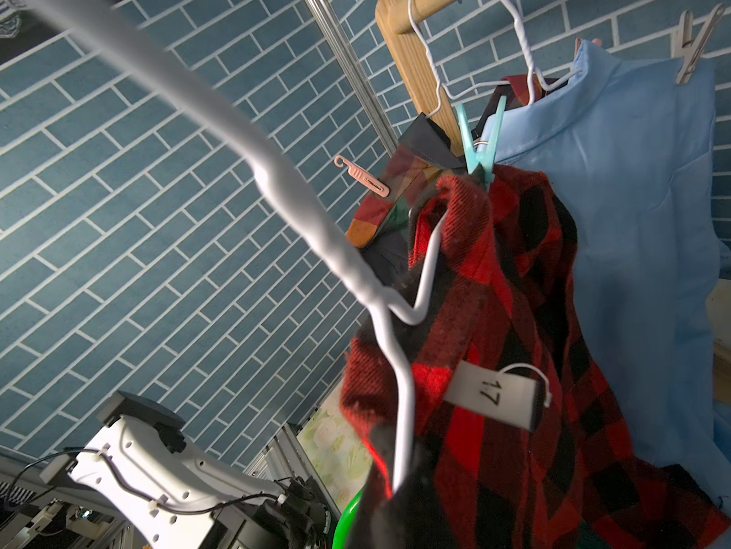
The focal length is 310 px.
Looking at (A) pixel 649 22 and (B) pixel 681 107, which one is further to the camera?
(A) pixel 649 22

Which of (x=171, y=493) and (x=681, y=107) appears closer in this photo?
(x=681, y=107)

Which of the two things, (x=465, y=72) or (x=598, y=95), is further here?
(x=465, y=72)

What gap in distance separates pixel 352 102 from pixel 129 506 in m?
0.81

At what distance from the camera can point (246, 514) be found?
10.81 inches

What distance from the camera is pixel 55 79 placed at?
21.38 inches

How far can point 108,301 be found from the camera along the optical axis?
0.63m

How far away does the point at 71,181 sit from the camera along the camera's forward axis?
574 mm

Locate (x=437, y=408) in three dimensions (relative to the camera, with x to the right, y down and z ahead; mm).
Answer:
(22, 37, 89)

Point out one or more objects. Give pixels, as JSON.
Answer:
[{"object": "white hanger", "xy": [281, 175]}]

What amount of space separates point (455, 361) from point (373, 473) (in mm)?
37

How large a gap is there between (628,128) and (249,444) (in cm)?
94.2

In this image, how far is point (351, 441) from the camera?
699 millimetres

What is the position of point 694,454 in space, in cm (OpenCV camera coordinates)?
(37.4, 19.0, 31.2)

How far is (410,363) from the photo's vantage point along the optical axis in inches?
3.63

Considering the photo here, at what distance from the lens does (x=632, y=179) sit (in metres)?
0.23

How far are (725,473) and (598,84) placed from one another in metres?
0.41

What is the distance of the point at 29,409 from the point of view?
600mm
